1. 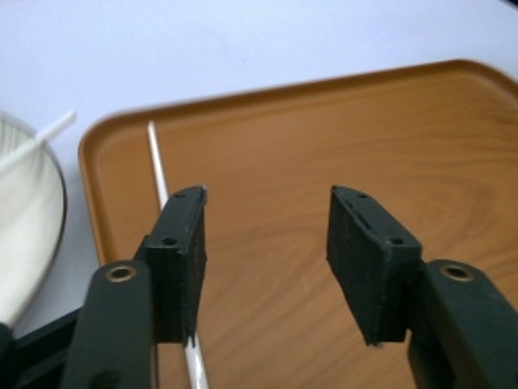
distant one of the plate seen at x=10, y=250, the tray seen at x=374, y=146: The tray
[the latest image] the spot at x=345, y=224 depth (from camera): 3.6 inches
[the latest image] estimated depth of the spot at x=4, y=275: 6.1 inches
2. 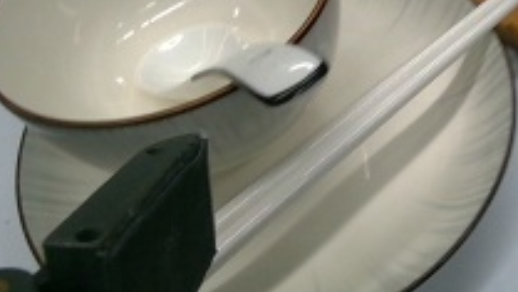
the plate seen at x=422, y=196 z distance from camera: 7.2 inches
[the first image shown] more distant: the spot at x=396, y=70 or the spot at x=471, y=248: The spot at x=396, y=70
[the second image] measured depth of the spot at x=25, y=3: 7.8 inches
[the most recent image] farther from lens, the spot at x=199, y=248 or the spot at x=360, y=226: The spot at x=360, y=226
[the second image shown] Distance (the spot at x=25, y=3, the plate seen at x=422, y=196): 6.0 inches
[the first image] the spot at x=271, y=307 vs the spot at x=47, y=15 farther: The spot at x=47, y=15
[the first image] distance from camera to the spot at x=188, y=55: 12.1 inches
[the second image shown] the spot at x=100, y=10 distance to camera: 8.4 inches
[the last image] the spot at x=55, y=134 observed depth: 6.2 inches
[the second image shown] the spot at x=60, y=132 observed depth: 6.1 inches
